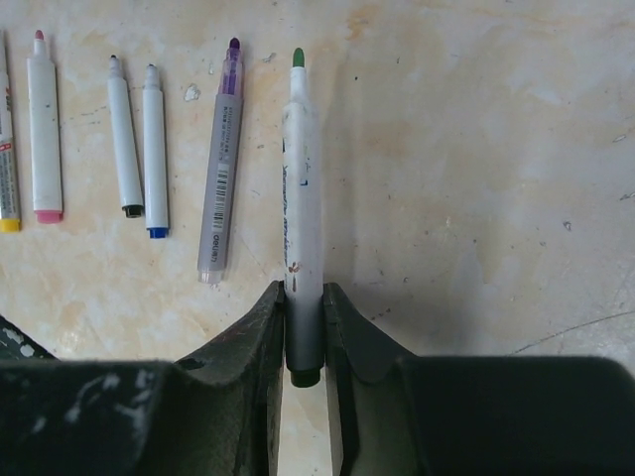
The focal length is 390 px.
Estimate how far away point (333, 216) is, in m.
0.153
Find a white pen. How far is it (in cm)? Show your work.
Pixel: (43, 88)
Edges: (40, 31), (48, 223)
Size in the image = sqrt((48 - 40)^2 + (223 - 31)^2) = 192 px
Physical size: about 11.1 cm
Distance = focal length * physical size / size in the image = 390 * 11.1 / 192 = 22.5 cm
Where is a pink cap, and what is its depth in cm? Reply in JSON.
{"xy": [50, 217], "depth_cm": 21.6}
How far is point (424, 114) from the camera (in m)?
0.139
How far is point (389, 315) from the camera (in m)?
0.143
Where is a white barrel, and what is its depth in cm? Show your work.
Pixel: (157, 225)
Edges: (152, 65), (157, 237)
Size in the image = sqrt((157 - 152)^2 + (237 - 65)^2) = 172 px
Physical size: about 8.4 cm
Distance = focal length * physical size / size in the image = 390 * 8.4 / 172 = 19.0 cm
